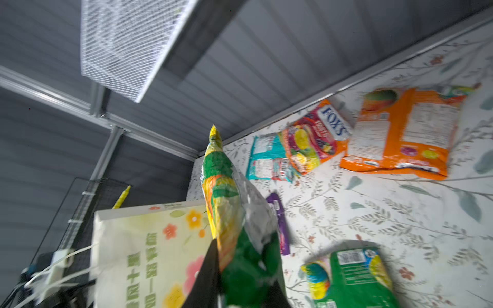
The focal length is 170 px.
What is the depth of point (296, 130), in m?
0.42
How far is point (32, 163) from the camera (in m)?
0.57
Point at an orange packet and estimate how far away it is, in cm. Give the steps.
Location: (400, 133)
Opposite edges: (404, 173), (412, 87)
Size in pixels = sqrt((412 - 404)^2 + (173 - 87)^2) = 86 px
Physical size: about 13.3 cm
Depth = focal length * physical size / size in pixels = 170 * 13.3 / 86 = 26.3 cm
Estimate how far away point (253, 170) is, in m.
0.51
